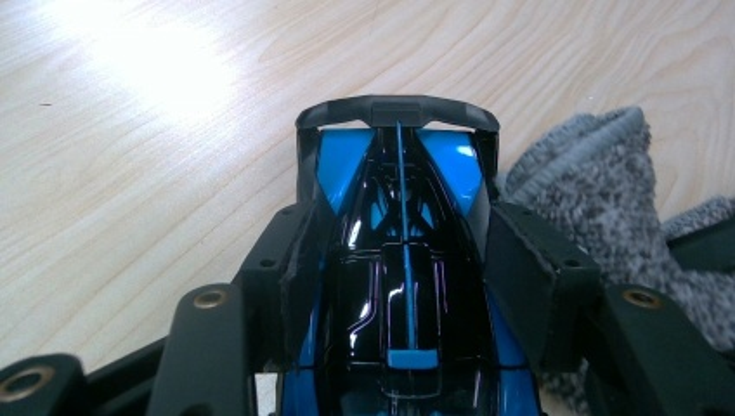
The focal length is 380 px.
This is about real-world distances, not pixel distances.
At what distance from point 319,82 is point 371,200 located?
0.347 ft

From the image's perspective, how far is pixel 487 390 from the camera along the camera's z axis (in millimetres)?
81

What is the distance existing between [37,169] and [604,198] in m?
0.203

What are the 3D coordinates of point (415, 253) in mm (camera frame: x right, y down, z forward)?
(12, 11, 94)

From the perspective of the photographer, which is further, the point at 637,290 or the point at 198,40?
the point at 198,40

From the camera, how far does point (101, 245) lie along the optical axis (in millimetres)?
135

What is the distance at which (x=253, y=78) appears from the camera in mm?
186

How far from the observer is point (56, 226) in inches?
5.47

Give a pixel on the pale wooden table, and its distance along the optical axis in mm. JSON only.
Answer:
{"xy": [130, 174], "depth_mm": 153}

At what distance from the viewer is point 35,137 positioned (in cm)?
16.1

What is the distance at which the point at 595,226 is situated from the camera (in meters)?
0.092

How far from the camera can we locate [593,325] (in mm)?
63

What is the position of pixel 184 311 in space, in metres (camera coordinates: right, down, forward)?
(-0.031, 0.018, 0.064)

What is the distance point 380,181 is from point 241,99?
0.347ft

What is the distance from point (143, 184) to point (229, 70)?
0.075 m

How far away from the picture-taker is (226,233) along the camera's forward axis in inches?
5.51

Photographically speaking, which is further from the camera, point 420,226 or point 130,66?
point 130,66
